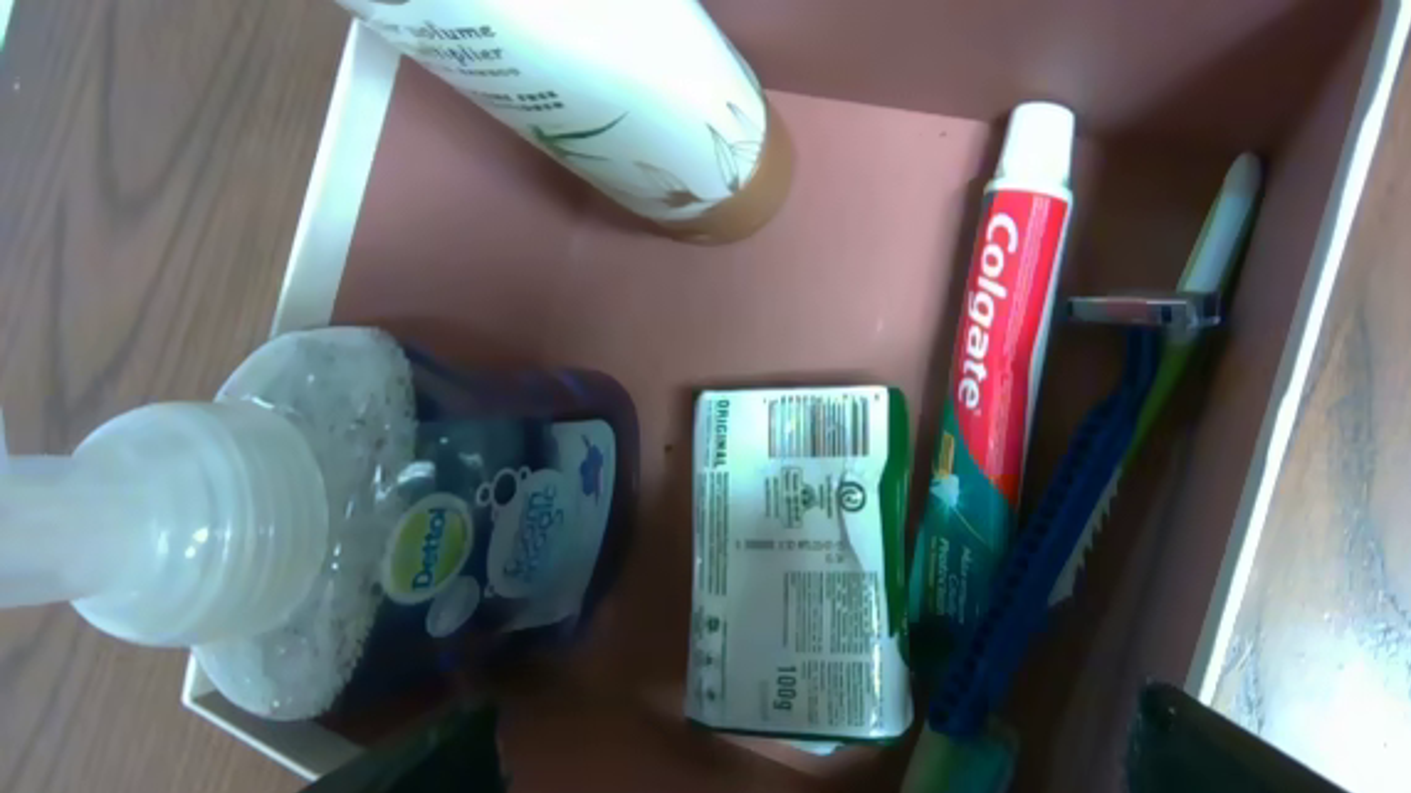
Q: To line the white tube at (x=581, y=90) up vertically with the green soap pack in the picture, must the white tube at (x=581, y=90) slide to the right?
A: Yes.
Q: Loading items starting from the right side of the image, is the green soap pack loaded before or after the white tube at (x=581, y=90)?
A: Before.
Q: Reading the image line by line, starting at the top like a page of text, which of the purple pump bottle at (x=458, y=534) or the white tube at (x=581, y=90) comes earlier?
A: The white tube.
